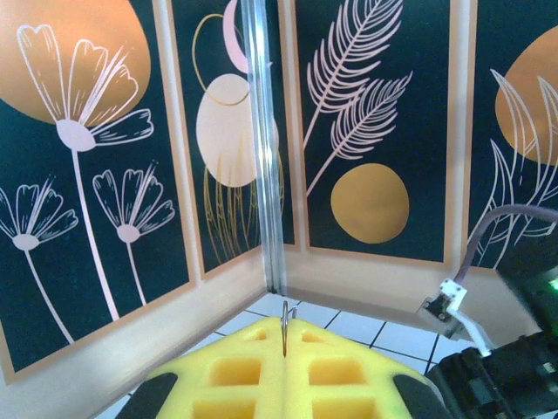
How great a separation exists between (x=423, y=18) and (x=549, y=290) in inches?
21.95

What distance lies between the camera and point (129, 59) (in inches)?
21.84

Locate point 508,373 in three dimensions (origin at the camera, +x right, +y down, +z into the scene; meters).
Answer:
(0.197, 0.137, 0.290)

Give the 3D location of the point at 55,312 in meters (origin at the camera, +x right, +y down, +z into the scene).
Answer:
(-0.314, 0.143, 0.483)

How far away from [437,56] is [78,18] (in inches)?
23.33

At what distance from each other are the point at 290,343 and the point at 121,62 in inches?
23.36

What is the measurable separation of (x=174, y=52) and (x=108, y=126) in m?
0.20

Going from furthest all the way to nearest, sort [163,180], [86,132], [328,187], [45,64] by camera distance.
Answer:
[328,187] → [163,180] → [86,132] → [45,64]

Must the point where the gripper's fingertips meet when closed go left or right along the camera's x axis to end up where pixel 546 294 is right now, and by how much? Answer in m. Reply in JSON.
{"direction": "right", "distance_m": 0.200}

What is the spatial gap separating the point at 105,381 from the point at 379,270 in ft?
1.89

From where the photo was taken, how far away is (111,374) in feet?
1.83

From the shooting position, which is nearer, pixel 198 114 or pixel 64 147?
pixel 64 147

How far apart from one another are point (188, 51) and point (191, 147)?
0.595 feet

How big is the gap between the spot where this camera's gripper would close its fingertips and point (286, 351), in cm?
2.2

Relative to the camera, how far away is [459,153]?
0.65m

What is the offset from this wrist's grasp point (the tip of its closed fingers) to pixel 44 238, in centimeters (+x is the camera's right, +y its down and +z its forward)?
(-32.0, 0.3, 37.3)

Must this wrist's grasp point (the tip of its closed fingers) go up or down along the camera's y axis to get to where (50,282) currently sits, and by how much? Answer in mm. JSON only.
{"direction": "down", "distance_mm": 64}

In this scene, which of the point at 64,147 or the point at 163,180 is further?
the point at 163,180

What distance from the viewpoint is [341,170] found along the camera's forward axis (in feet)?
2.56

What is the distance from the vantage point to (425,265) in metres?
0.72

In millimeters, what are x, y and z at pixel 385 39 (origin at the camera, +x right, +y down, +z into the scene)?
(211, -334, 667)

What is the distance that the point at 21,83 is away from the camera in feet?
1.42

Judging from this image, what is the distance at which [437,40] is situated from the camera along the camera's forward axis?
62.1cm

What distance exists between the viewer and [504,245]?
0.64 metres

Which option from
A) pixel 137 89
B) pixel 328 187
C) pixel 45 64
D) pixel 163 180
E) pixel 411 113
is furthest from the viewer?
pixel 328 187

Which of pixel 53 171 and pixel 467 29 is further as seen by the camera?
pixel 467 29

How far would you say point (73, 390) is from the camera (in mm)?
508
